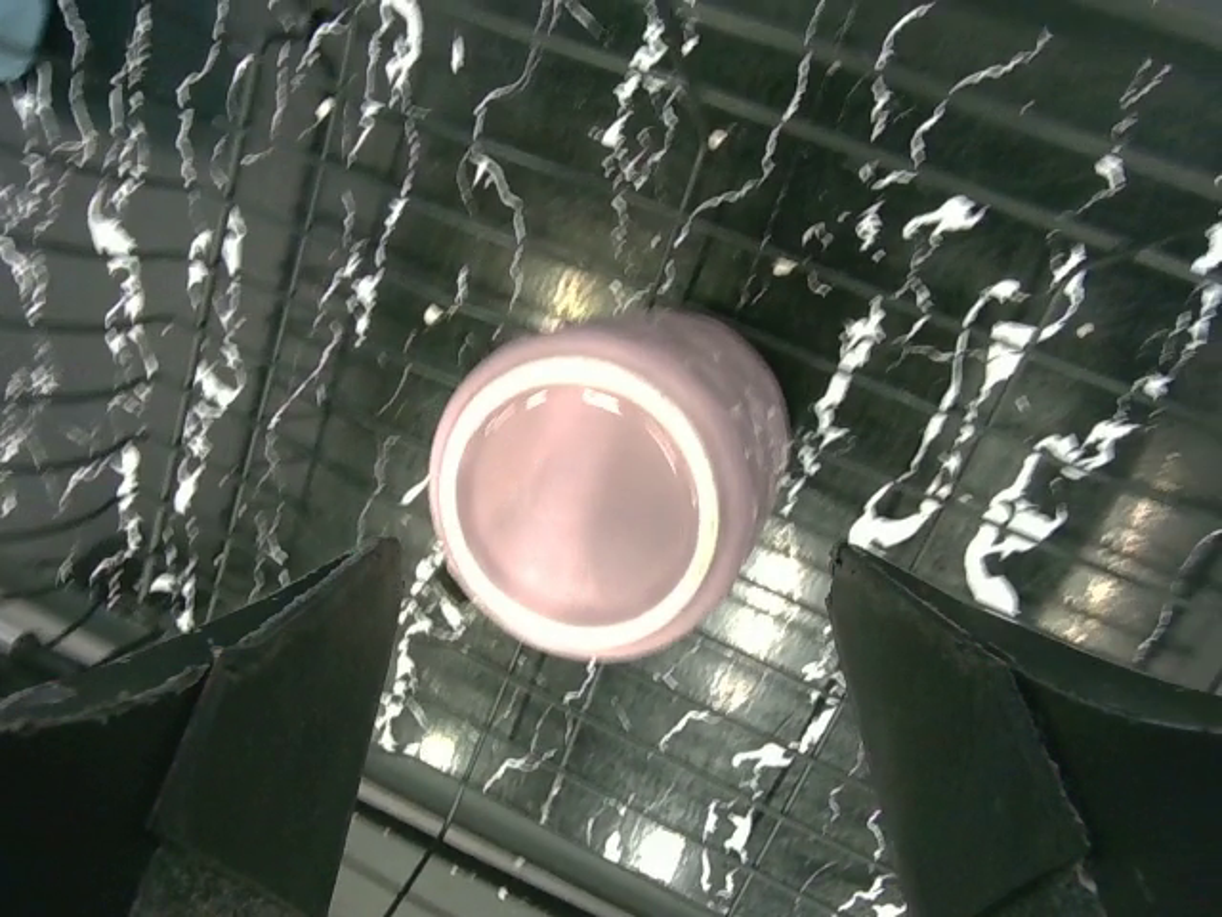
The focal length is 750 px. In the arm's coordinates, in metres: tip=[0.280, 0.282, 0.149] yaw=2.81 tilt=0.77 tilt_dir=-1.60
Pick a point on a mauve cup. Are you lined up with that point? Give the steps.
Mauve cup: pixel (608, 457)
Going straight down, the gripper lands at: (643, 533)
Gap right in the picture: about -0.008 m
Gap up in the picture: about 0.017 m
Picture right, in the arm's axes = (cos(yaw), sin(yaw)) = (cos(2.81), sin(2.81)) = (-0.946, 0.326)
Picture up, in the arm's axes = (-sin(yaw), cos(yaw)) = (-0.326, -0.946)
Move = gap right * picture right + gap up * picture up = -0.008 * (-0.946, 0.326) + 0.017 * (-0.326, -0.946) = (0.002, -0.019) m
Goal = tip + move = (0.280, 0.282) + (0.002, -0.019) = (0.282, 0.263) m
Length of the move = sqrt(0.002^2 + (-0.019)^2) = 0.019 m
Lined up (within 0.02 m)? 0.019 < 0.02, so yes
